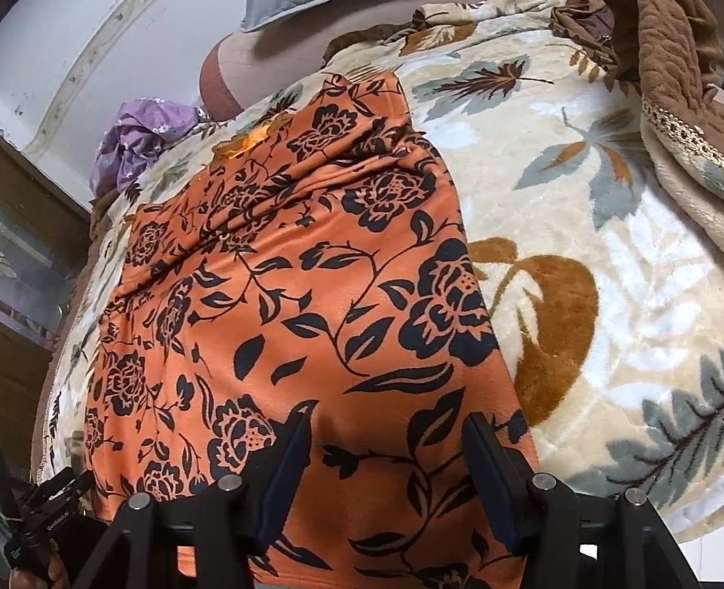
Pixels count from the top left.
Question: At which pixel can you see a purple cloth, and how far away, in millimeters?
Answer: x=137, y=135, 595 mm

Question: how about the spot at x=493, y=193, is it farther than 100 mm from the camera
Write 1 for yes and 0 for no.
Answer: 1

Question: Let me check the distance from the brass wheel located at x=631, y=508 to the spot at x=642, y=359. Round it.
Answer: no brass wheel in view

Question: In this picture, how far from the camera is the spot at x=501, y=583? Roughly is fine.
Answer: approx. 92 mm

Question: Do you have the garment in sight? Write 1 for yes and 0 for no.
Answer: 1

